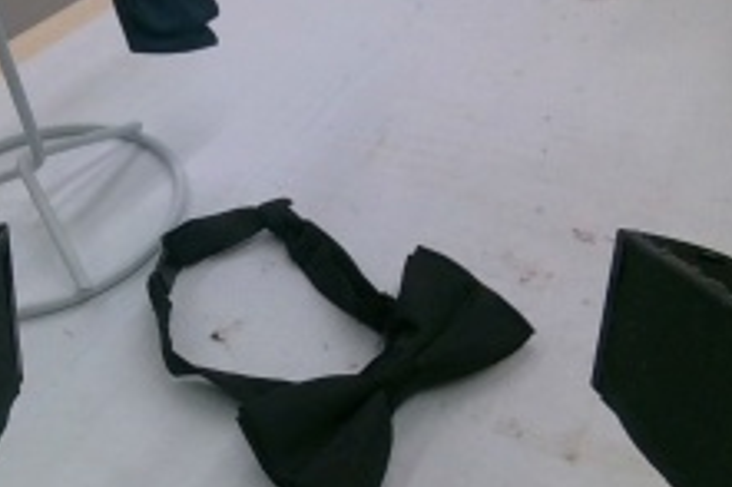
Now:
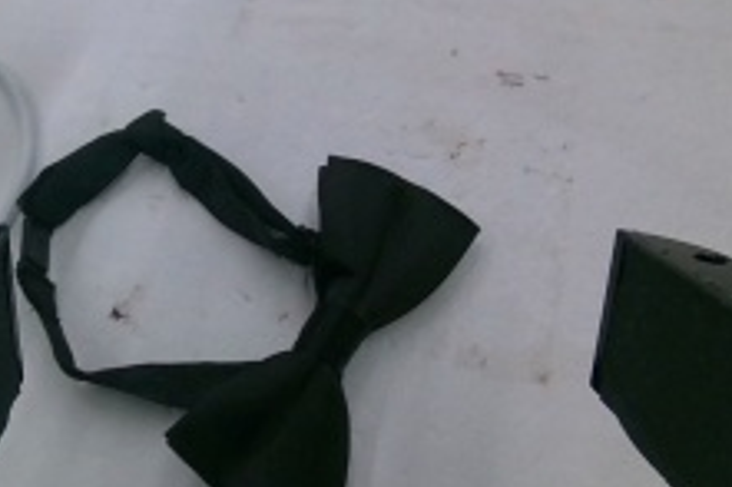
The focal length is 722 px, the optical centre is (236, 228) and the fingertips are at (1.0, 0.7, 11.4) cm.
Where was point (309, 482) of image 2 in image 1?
[348, 484]
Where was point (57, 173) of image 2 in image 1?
[197, 226]
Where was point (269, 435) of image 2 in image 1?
[321, 437]
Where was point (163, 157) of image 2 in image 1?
[283, 234]
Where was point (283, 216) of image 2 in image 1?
[370, 284]
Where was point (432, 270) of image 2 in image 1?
[488, 350]
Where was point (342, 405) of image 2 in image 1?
[389, 433]
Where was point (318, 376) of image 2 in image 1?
[373, 399]
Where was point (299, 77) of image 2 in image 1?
[406, 204]
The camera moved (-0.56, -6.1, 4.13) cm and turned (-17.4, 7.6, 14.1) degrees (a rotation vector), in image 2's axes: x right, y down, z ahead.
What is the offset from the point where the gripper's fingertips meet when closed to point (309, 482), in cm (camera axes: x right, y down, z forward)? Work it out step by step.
Match in image 1: (348, 484)
Lens distortion: small
Without the rotation = (348, 484) rotated by (17.4, -7.6, -14.1) degrees = (277, 234)
Parallax in y = 234 - 482 = -248 px
Pixels from centre = 234 - 228 = 6 px
Depth = (focal length · move down - pixels from centre · move ahead) / parallax = (722 · (-6.1) - 6 · 4.13) / (-248) = (-4404.2 - 24.78) / (-248) = -4428.98 / (-248) = 17.9 cm
Right of the camera = (x - centre x) · depth / focal length = (309 - 236) · 17.9 / 722 = 1.8 cm
Down from the camera = (y - centre y) · depth / focal length = (482 - 228) · 17.9 / 722 = 6.3 cm
From the fingertips = (right, down, depth) - fingertips = (1.8, 6.3, 17.9) - (1.0, 0.7, 11.4) = (0.8, 5.6, 6.5) cm
Between the fingers? no
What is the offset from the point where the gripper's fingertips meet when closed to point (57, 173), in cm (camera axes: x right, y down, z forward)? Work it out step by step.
Match in image 1: (197, 226)
Lens distortion: small
Without the rotation = (197, 226) rotated by (17.4, -7.6, -14.1) degrees = (68, 22)
Parallax in y = 22 - 173 = -151 px
Pixels from centre = 22 - 228 = -206 px
Depth = (focal length · move down - pixels from centre · move ahead) / parallax = (722 · (-6.1) - (-206) · 4.13) / (-151) = (-4404.2 - (-850.78)) / (-151) = -3553.42 / (-151) = 23.5 cm
Right of the camera = (x - centre x) · depth / focal length = (57 - 236) · 23.5 / 722 = -5.8 cm
Down from the camera = (y - centre y) · depth / focal length = (173 - 228) · 23.5 / 722 = -1.8 cm
From the fingertips = (right, down, depth) - fingertips = (-5.8, -1.8, 23.5) - (1.0, 0.7, 11.4) = (-6.8, -2.5, 12.1) cm
Between the fingers? no
